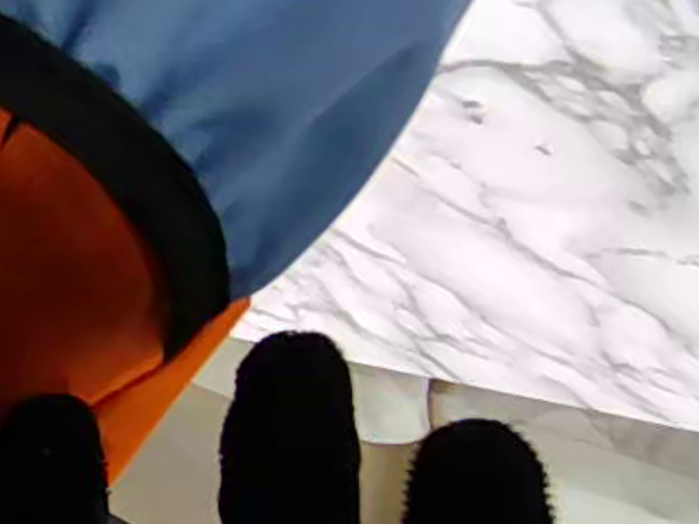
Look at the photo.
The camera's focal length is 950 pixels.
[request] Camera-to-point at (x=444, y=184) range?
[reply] It's about 13.9 inches away.
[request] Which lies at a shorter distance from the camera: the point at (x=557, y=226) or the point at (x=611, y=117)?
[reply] It looks like the point at (x=611, y=117) is nearer.
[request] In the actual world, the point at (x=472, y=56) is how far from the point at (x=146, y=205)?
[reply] Close to 7.0 inches.
